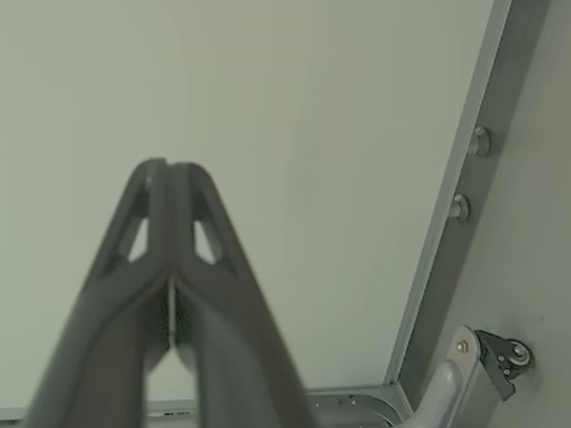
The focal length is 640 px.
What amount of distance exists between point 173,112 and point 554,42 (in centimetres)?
41.4

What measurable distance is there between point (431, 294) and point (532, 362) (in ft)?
0.74

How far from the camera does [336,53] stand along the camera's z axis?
685 mm

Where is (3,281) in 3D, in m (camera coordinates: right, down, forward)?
(-0.341, 0.087, 0.746)

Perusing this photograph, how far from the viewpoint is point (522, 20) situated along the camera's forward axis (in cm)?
78.0

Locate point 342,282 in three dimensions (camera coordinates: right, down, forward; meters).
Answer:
(0.070, 0.088, 0.882)

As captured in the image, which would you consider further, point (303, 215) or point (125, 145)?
point (303, 215)

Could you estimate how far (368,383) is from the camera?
39.79 inches

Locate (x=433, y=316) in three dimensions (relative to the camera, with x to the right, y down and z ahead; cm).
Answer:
(20.8, 14.6, 101.9)

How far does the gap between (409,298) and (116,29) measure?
54.3cm

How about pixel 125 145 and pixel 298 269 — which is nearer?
pixel 125 145

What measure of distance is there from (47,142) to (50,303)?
0.23 metres

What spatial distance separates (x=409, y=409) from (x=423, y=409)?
12.9 centimetres

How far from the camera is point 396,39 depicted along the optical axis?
692 mm

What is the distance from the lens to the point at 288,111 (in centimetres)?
71.1

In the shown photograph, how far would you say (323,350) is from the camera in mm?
949

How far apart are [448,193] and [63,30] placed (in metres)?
0.50

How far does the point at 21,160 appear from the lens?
2.164 feet

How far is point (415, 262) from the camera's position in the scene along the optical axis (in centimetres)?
88.9

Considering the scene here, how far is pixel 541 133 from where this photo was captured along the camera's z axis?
77.2 cm
